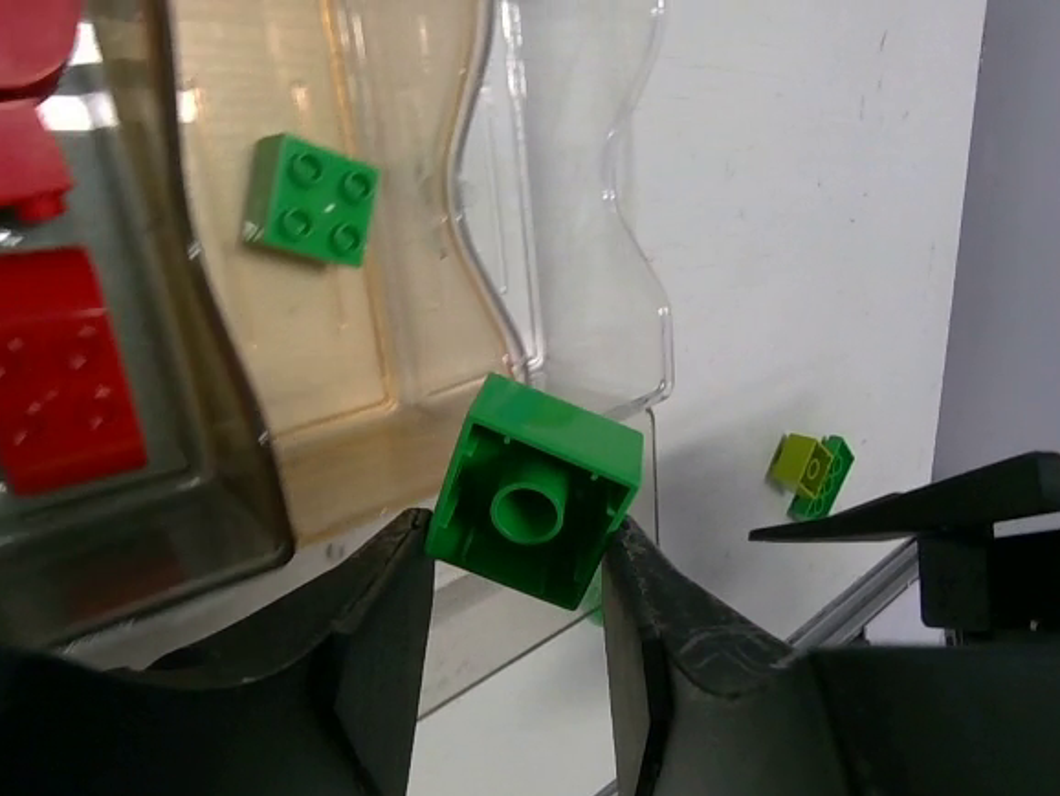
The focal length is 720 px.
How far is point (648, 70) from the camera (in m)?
0.323
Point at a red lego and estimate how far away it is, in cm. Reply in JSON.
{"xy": [50, 386], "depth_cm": 17.7}
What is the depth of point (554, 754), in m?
0.386
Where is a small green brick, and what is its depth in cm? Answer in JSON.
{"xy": [310, 193], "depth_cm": 20.9}
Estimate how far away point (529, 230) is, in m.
0.298
